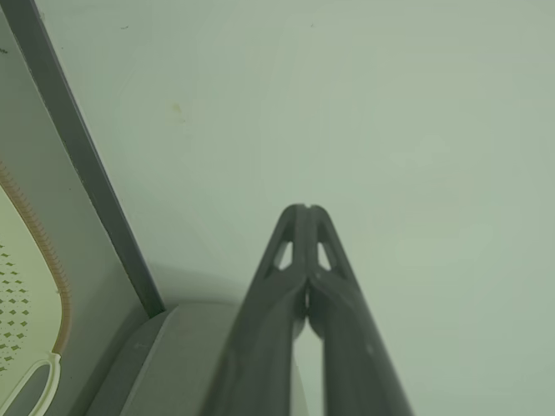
deeper object, point [433, 90] vs point [218, 177] ... Point [218, 177].
Euclidean distance point [303, 74] to point [553, 112] ... 24.2cm.
point [134, 96] distance from lens ... 46.5cm.
camera-to-point [394, 221] distance ... 46.8cm.
point [303, 74] depth value ... 40.2cm.
